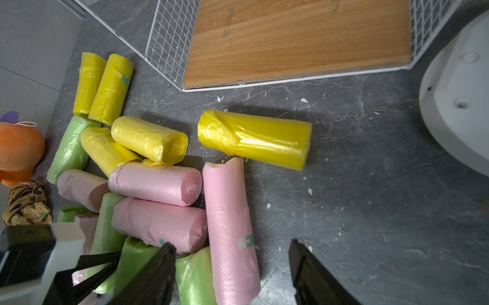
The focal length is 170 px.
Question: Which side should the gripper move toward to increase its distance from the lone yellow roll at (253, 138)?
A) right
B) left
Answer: B) left

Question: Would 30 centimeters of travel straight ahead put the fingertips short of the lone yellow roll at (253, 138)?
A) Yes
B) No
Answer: B) No

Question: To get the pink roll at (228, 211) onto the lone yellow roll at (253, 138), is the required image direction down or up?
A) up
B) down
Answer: A) up

